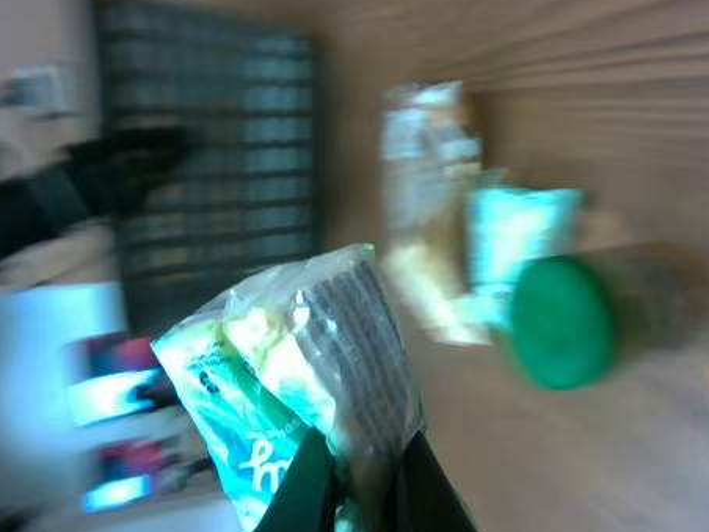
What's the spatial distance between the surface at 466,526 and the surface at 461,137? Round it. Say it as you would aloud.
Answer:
Thirteen inches.
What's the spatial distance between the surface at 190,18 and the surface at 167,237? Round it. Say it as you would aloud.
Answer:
Nine inches.
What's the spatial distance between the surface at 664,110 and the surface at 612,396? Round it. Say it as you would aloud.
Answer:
Seven inches.
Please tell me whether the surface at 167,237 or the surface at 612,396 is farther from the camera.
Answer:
The surface at 167,237.
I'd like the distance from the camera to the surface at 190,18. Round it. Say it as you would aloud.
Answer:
Twenty-one inches.
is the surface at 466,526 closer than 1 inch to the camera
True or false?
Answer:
False.
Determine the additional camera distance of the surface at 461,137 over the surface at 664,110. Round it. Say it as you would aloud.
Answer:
Four inches.
